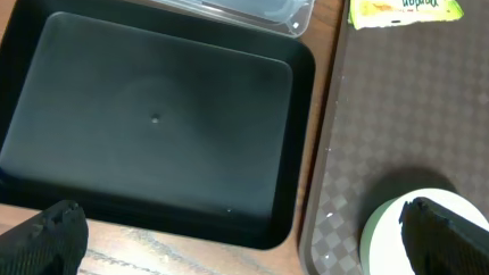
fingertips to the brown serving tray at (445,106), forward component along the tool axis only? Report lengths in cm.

27.2 cm.

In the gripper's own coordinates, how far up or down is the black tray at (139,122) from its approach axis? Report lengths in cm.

10.6 cm down.

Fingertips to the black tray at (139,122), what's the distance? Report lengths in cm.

26.4 cm.

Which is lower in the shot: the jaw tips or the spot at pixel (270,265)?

The spot at pixel (270,265).

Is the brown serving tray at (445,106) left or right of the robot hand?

Right.

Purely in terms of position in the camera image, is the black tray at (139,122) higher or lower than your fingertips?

Higher.

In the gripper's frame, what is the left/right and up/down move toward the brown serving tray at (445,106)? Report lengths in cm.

21.5 cm right, 11.6 cm down.

